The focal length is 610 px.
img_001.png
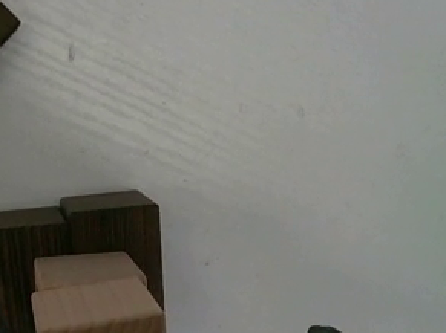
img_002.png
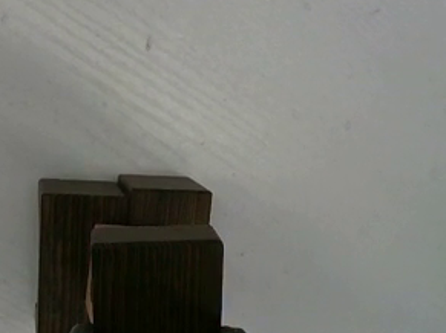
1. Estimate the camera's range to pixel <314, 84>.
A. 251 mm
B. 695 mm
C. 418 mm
A.
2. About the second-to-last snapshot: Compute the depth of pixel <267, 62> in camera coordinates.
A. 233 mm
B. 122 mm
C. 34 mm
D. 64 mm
A.
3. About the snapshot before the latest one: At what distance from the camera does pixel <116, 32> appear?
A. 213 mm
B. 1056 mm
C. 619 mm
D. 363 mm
A.
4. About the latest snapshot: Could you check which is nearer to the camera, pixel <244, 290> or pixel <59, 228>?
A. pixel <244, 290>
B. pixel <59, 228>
B.
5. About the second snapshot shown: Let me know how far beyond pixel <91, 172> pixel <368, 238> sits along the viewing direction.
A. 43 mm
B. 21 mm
A.
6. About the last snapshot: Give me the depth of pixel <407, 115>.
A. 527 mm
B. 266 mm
B.
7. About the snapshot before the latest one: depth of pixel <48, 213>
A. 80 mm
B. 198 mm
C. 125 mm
B.
